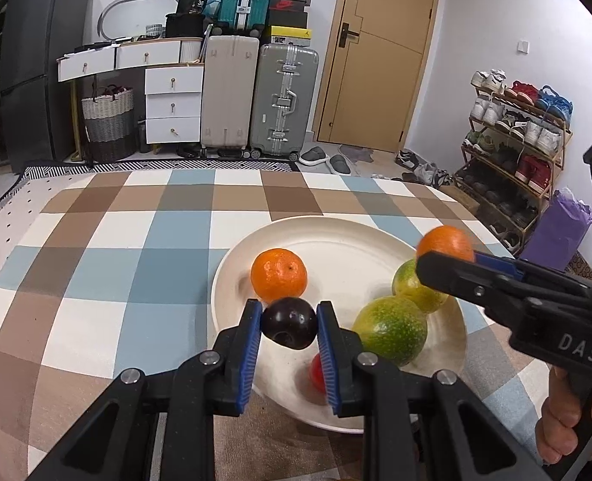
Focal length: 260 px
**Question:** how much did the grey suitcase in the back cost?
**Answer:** Can't tell its price from a photo.

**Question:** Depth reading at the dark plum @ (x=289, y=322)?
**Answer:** 11.4 cm

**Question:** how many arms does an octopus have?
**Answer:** An octopus has eight arms.

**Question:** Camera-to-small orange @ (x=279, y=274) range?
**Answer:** 21.2 cm

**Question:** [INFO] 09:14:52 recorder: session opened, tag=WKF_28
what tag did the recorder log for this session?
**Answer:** The tag is WKF_28.

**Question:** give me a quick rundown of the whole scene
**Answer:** A black gripper with blue fingertips is holding a dark round fruit over a cream plate with other fruit on it, on a checkered tablecloth. A second gripper on the right, with a hand near it, has an orange fruit at its tip. Behind the table are suitcases, a white drawer unit, a door and a rack of shoes.

